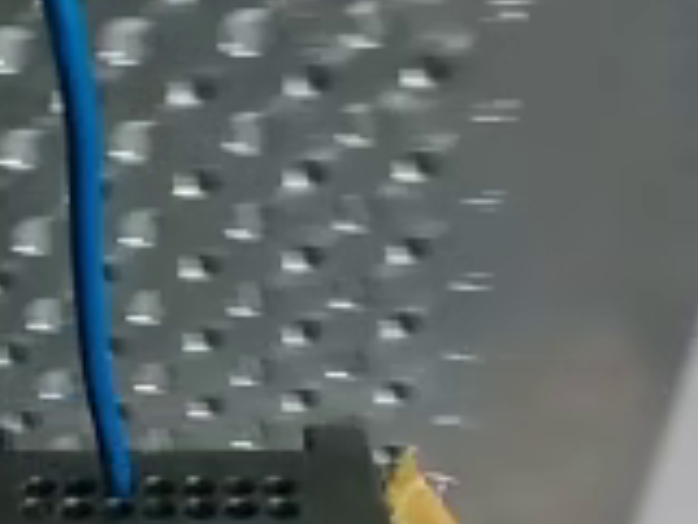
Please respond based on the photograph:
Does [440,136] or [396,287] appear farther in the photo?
[396,287]

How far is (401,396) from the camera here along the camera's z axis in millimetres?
284

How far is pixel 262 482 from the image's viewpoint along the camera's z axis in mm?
118

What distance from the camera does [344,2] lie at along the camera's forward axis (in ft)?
0.716

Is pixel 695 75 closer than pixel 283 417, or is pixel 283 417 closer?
pixel 695 75

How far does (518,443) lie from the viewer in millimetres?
299

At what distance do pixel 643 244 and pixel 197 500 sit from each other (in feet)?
0.551

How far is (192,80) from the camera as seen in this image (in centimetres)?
22.2

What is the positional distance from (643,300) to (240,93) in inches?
3.90

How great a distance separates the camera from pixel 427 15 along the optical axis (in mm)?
223

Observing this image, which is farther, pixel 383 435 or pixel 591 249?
pixel 383 435

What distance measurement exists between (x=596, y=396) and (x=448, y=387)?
33 millimetres

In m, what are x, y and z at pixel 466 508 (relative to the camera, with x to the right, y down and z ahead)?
(0.027, 0.058, 0.312)

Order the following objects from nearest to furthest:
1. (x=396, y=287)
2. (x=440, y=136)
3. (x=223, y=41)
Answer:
1. (x=223, y=41)
2. (x=440, y=136)
3. (x=396, y=287)

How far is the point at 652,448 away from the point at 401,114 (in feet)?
0.376

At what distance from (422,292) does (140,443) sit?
7.0 centimetres

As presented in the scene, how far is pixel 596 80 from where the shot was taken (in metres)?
0.238

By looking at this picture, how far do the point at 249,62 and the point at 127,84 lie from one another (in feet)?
0.068

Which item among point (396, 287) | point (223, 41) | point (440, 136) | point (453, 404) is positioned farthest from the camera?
point (453, 404)

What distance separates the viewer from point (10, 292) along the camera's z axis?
9.65 inches

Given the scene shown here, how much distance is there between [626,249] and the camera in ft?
0.871

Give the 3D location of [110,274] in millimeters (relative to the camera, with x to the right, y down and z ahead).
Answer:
(-46, 2, 249)

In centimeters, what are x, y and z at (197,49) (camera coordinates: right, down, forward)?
(-2.5, -3.5, 21.8)
